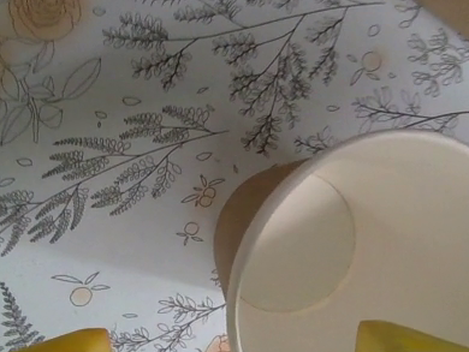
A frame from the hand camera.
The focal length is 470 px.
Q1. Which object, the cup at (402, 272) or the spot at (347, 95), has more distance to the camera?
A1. The spot at (347, 95)

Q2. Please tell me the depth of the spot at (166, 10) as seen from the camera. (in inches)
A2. 7.5 in

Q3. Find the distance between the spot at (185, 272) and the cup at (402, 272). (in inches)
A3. 3.4 in

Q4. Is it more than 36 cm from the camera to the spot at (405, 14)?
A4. No

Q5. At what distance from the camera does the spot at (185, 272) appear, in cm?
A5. 19.8 cm

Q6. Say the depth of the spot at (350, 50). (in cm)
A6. 20.8 cm

